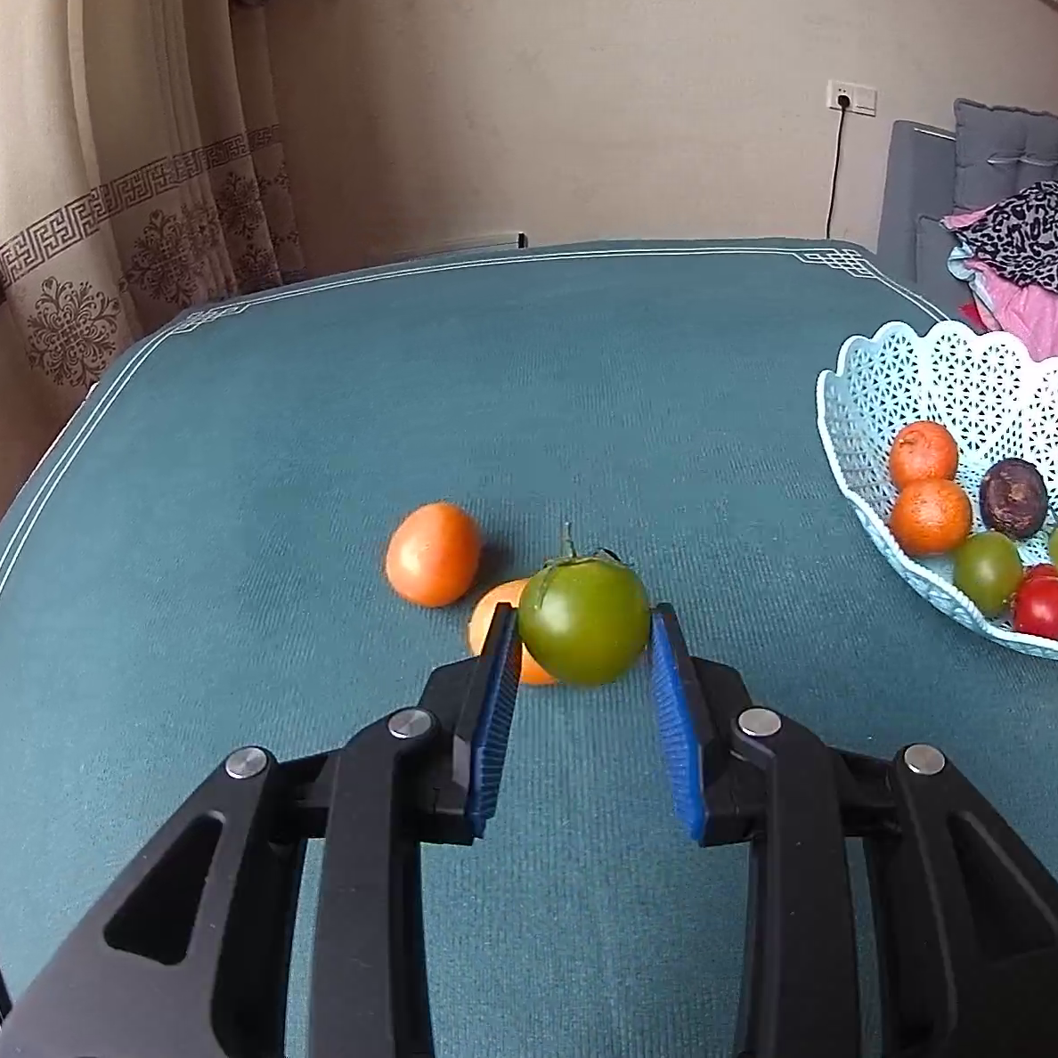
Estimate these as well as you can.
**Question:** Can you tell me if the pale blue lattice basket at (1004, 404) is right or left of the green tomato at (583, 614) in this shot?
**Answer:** right

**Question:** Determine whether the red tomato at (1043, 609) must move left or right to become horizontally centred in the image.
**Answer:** left

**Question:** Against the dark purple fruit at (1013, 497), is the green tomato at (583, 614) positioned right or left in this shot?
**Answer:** left

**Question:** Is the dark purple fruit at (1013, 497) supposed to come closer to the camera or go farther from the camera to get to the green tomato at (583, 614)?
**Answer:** closer

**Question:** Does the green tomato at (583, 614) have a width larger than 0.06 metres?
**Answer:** no

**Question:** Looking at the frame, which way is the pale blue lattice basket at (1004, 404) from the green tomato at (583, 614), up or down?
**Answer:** up

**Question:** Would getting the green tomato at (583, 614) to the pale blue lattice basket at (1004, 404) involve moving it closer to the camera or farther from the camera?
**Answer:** farther

